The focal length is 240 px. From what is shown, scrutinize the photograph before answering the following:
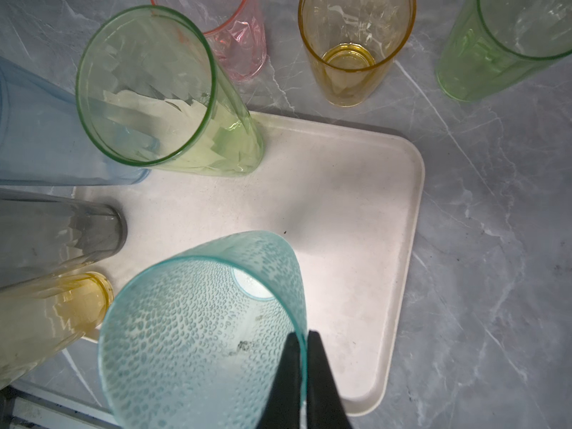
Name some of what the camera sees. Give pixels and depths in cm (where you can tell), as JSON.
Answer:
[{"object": "pale tray", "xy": [350, 193], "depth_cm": 25.3}, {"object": "dimpled teal glass", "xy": [198, 335]}]

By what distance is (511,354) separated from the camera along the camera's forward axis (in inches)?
9.11

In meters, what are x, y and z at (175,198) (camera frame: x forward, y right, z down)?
(0.286, -0.126, -0.018)

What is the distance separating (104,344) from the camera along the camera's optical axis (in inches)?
3.81

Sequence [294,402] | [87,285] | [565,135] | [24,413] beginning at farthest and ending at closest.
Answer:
[24,413] → [87,285] → [565,135] → [294,402]

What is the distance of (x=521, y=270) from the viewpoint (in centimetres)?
22.8

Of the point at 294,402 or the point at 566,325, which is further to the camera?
the point at 566,325

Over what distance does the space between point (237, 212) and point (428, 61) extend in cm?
25.5

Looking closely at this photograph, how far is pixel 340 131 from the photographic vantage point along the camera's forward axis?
0.812 ft

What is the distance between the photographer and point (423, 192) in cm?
24.4

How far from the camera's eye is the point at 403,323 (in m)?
0.249

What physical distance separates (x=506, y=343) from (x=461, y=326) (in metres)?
0.044

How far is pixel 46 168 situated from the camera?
0.616 feet

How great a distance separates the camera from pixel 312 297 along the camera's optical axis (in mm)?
261

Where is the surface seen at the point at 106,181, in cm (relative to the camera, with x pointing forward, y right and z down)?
(24.7, -17.4, -3.1)

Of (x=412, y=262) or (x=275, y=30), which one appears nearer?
(x=412, y=262)

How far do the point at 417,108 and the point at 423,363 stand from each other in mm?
250

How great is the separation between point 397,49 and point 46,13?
0.428 meters
